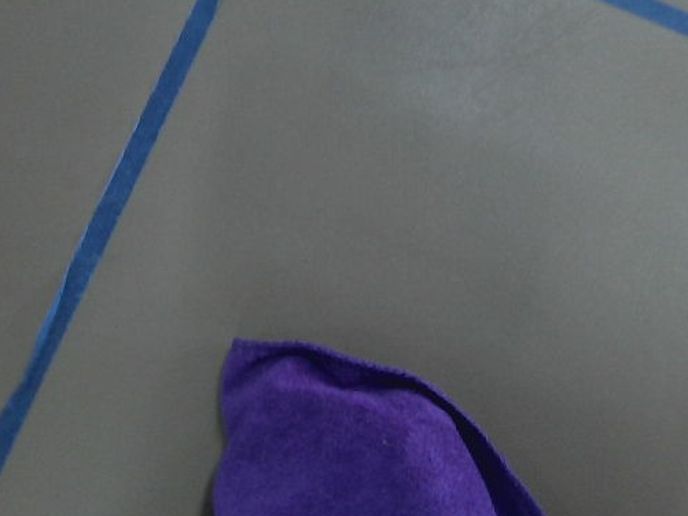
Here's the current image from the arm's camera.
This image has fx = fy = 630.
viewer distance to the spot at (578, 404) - 9.9 inches
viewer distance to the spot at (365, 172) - 10.0 inches
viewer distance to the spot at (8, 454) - 9.4 inches
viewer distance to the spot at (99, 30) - 10.0 inches
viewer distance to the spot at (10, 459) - 9.4 inches
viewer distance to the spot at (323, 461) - 8.0 inches
